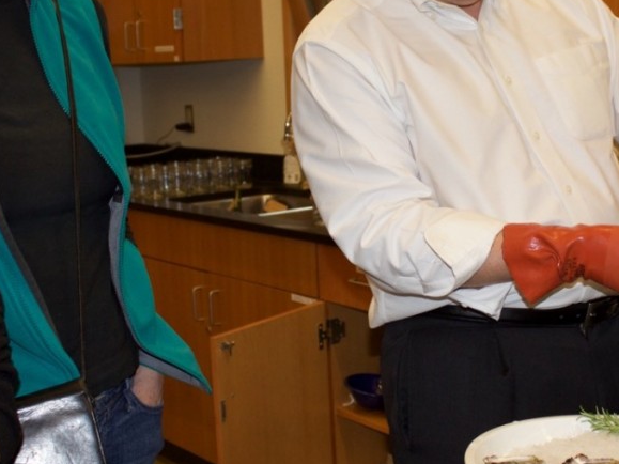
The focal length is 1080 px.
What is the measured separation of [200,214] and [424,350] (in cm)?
196

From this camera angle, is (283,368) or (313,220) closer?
(283,368)

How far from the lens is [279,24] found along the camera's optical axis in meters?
3.93

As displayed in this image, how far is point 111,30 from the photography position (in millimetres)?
4338

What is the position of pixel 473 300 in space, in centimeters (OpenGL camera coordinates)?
(22, -9, -145)

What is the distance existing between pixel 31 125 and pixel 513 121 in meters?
0.68

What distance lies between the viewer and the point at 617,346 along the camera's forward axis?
5.01 feet

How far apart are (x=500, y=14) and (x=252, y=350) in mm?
1176

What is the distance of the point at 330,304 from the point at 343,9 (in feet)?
4.42

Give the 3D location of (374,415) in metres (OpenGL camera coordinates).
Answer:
(0.17, -0.47, -2.80)

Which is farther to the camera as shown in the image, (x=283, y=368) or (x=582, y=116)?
(x=283, y=368)

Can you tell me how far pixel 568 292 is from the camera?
1497 millimetres

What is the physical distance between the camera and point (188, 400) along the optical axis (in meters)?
3.61

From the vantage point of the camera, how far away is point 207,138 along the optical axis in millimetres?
4489

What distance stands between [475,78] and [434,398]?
0.47 meters

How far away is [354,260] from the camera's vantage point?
4.77 ft

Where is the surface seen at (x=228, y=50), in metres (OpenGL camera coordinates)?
(-0.30, 0.67, -3.98)

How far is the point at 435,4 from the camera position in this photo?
5.29ft

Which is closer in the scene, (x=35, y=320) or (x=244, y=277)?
(x=35, y=320)

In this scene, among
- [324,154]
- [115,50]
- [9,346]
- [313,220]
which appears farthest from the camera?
[115,50]

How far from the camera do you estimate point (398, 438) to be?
159cm

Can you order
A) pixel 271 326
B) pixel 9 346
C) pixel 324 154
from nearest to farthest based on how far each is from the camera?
pixel 9 346 → pixel 324 154 → pixel 271 326

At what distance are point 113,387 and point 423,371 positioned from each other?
43 centimetres
